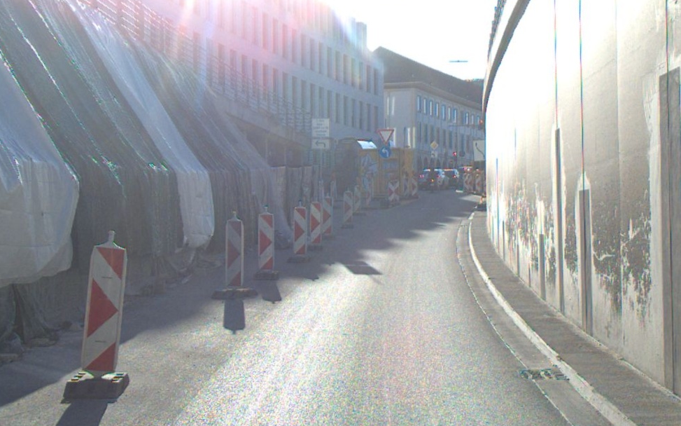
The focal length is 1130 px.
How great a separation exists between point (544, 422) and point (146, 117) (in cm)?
1439

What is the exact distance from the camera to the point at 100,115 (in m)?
17.5

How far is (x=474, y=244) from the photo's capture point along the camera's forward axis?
97.8 ft

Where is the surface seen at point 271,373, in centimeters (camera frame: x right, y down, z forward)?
(-64, 142, 1056)

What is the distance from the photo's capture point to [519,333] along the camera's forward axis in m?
13.8

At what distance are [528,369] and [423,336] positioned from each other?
260 centimetres

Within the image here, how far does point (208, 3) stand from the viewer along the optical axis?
74.2 m

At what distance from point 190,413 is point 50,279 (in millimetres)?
5501

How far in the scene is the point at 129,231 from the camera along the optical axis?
52.1ft

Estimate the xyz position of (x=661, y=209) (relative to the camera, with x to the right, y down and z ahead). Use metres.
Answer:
(2.71, -0.03, 9.48)

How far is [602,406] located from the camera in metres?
9.03

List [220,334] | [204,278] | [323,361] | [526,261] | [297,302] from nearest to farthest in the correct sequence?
[323,361] → [220,334] → [297,302] → [526,261] → [204,278]

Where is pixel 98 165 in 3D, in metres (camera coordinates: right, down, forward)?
(-3.24, -0.61, 15.20)

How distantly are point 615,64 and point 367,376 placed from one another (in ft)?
12.7

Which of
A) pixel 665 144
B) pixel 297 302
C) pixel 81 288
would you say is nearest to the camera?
pixel 665 144

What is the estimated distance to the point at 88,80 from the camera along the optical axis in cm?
1822

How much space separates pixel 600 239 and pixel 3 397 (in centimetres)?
642

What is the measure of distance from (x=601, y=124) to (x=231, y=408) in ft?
17.8

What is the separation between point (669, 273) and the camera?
30.3 ft

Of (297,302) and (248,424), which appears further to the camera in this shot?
(297,302)

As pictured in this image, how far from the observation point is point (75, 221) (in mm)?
13715

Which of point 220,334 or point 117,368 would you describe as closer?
point 117,368

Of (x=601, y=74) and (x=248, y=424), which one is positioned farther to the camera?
(x=601, y=74)
